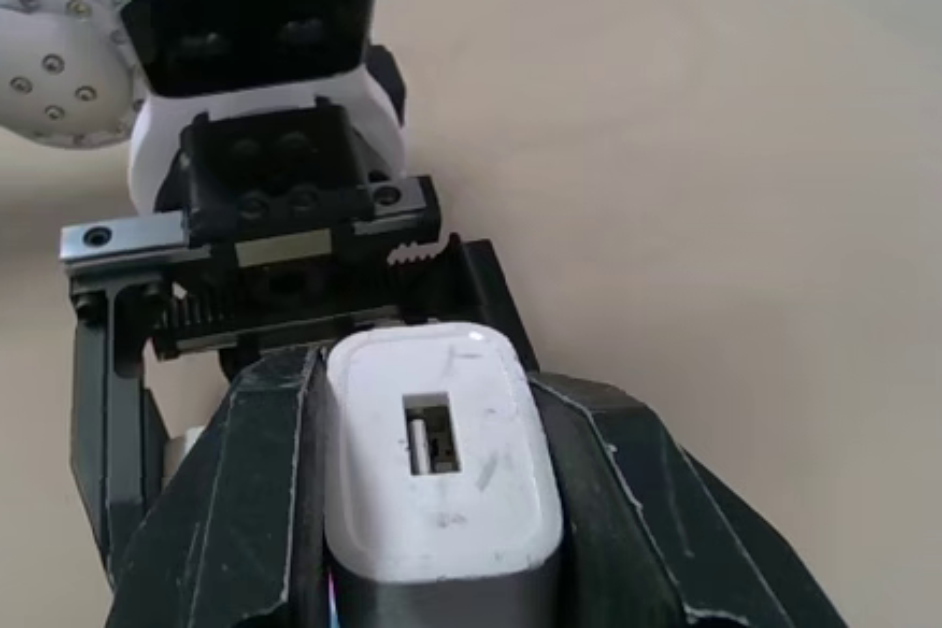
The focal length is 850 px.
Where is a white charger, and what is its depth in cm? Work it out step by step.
Location: (441, 493)
Edge pixels: (335, 562), (556, 556)
Size in the image = sqrt((556 - 335)**2 + (562 - 556)**2) = 221 px
True size ~ 1.9 cm
Distance from the camera = focal length * true size / size in the image = 850 * 1.9 / 221 = 7.3 cm
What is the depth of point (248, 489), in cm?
6.8
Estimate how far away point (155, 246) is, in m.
0.16
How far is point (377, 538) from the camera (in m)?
0.08
